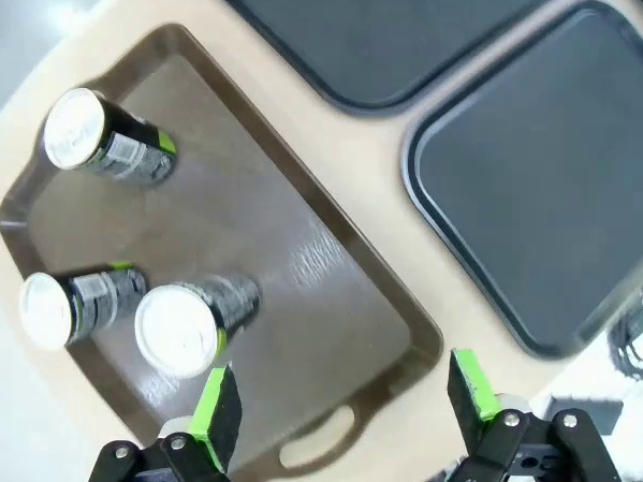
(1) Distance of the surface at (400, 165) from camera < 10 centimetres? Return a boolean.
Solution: false
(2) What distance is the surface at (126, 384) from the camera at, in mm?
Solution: ~331 millimetres
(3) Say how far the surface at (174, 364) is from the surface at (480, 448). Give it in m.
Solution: ~0.178 metres
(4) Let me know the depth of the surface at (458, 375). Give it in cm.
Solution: ~11.6 centimetres
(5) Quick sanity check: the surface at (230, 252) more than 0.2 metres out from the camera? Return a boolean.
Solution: true
